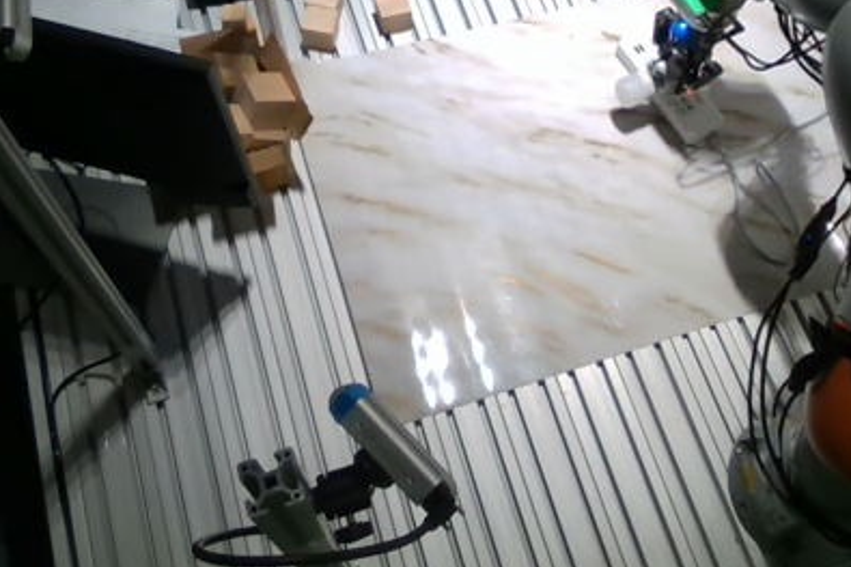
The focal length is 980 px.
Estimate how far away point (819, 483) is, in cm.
99.5
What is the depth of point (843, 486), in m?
0.98
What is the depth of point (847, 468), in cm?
96.9
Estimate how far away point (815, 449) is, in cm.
98.4
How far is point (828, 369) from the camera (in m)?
0.98
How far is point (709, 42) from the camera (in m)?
1.43
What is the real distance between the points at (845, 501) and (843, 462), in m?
0.05
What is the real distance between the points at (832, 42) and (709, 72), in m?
0.54
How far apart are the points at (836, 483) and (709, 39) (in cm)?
68.1
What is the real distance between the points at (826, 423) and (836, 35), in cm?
38.0
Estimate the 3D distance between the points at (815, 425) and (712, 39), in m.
0.64
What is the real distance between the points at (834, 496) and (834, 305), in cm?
19.4
